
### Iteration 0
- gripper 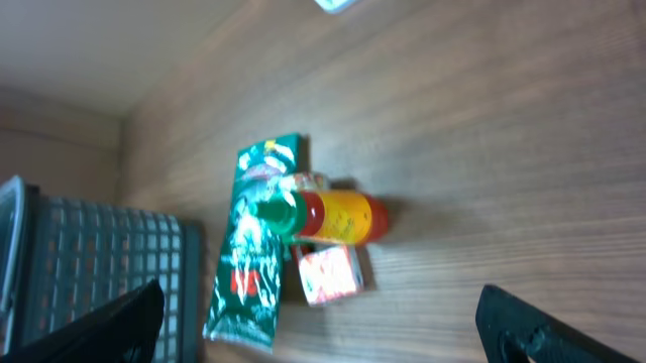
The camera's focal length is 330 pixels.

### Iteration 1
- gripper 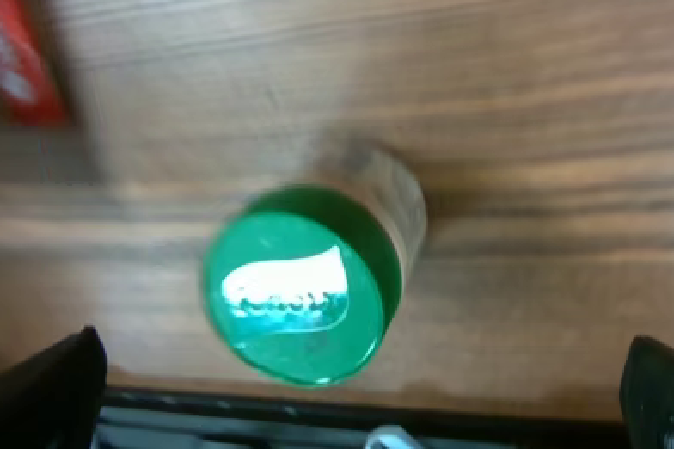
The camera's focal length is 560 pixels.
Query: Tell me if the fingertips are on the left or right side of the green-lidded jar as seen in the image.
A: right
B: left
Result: A
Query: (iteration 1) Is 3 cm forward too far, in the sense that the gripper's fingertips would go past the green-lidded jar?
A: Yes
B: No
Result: B
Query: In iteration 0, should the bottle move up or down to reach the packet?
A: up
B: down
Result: B
